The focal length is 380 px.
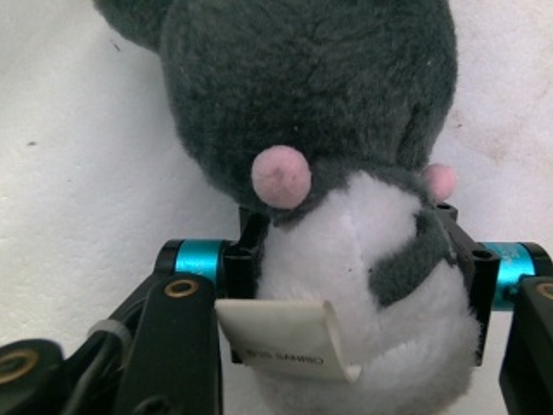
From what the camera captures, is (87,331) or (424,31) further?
(87,331)

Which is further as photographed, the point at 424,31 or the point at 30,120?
the point at 30,120

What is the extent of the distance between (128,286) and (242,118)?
7.8cm

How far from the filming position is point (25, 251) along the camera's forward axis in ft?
0.381

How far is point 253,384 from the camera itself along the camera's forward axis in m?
0.106

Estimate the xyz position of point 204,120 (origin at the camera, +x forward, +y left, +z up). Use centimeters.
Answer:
(5.8, 1.1, 1.3)

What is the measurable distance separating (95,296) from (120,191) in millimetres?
32

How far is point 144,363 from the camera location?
0.051m

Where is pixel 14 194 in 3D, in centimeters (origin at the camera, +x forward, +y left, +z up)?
(11.7, 7.7, 0.4)

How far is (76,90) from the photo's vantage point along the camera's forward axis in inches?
4.56

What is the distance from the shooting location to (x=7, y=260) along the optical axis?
117mm

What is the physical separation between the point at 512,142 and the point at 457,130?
0.017 m

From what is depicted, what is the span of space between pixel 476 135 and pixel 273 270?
8.1 cm

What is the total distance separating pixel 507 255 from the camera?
70 mm

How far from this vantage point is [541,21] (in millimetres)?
107

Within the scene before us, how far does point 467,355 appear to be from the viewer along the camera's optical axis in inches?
2.40
